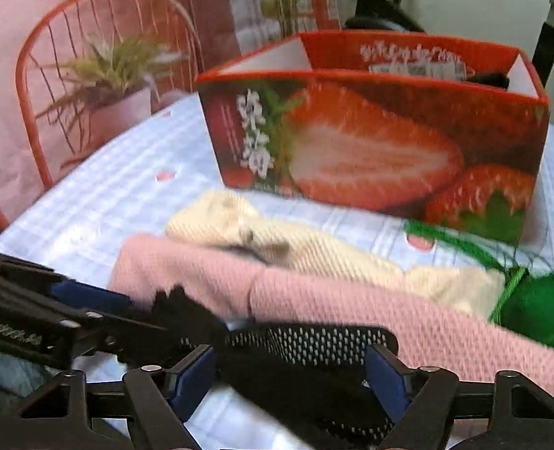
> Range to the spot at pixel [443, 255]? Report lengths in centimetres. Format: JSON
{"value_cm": 26.5}
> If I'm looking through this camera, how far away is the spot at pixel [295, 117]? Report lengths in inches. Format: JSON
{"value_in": 11.8}
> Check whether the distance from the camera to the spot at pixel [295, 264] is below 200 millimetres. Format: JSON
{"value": false}
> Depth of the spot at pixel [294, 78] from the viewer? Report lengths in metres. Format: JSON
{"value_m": 0.278}
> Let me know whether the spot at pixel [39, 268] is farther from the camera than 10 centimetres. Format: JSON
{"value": true}
